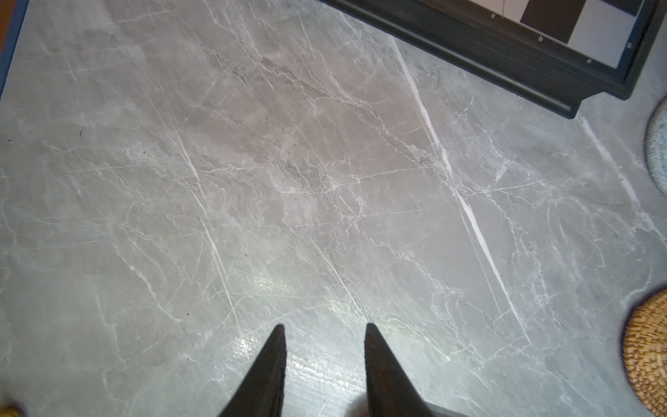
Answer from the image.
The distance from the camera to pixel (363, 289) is 198 mm.
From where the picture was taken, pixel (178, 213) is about 201 mm away.
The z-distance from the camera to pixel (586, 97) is 177 mm.
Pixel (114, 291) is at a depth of 202 mm.
